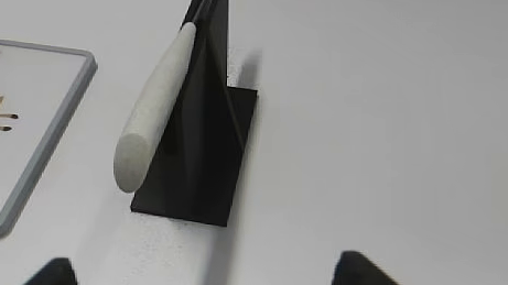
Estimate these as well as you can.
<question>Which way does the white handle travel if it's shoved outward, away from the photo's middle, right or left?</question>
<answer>Left.</answer>
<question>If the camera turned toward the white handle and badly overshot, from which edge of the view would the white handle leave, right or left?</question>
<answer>Right.</answer>
